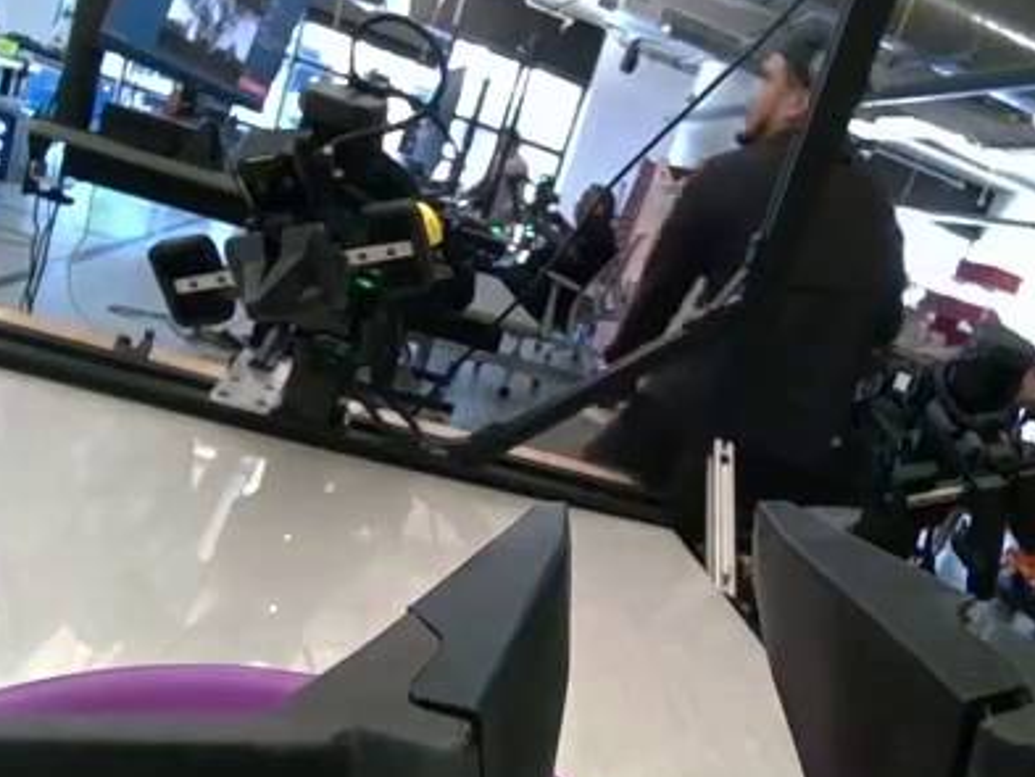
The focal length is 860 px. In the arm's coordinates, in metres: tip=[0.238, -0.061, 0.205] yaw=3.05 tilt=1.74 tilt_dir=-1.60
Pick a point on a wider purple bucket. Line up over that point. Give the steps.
Wider purple bucket: at (246, 683)
Going straight down, the gripper lands: below the picture
Gap right in the picture ≈ -0.057 m
Gap up in the picture ≈ 0.043 m
Picture right, in the arm's axes = (cos(yaw), sin(yaw)) = (cos(3.05), sin(3.05)) = (-0.996, 0.091)
Picture up, in the arm's axes = (-sin(yaw), cos(yaw)) = (-0.091, -0.996)
Move = gap right × picture right + gap up × picture up = -0.057 × (-0.996, 0.091) + 0.043 × (-0.091, -0.996) = (0.053, -0.048) m
Goal = tip + move = (0.238, -0.061) + (0.053, -0.048) = (0.291, -0.109) m
Length of the move = √(0.053² + (-0.048)²) = 0.072 m
Lined up already (within 0.02 m)? 0.072 ≥ 0.02, so no
